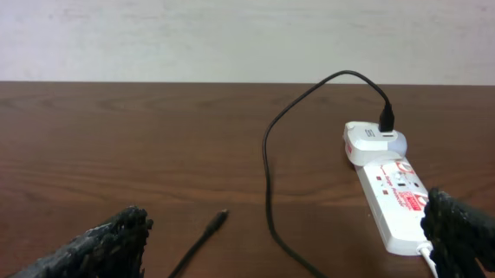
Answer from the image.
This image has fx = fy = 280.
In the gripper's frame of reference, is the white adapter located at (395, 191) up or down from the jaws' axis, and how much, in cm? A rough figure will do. 11 cm down.
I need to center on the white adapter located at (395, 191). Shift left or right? Right.
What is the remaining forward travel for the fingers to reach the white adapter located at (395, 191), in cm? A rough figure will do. 16 cm.
